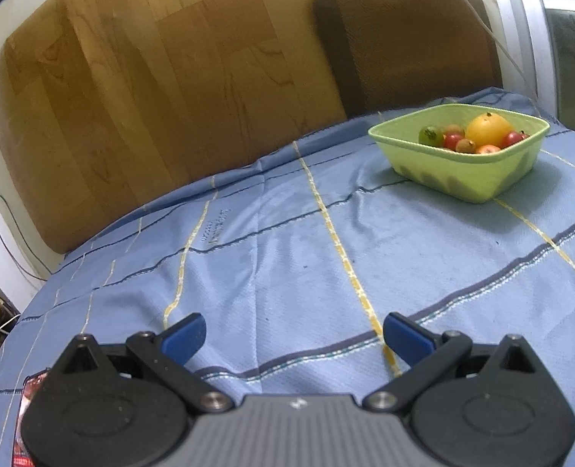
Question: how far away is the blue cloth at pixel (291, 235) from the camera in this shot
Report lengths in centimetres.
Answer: 26.3 centimetres

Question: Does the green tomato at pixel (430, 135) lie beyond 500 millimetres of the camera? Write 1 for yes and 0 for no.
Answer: 0

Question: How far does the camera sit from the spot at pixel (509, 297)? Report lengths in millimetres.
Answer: 125 millimetres

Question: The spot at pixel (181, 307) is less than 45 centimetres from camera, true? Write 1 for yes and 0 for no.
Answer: 1

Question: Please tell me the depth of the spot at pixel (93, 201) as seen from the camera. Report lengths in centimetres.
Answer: 48.0 centimetres

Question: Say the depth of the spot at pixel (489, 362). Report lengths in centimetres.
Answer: 6.0 centimetres

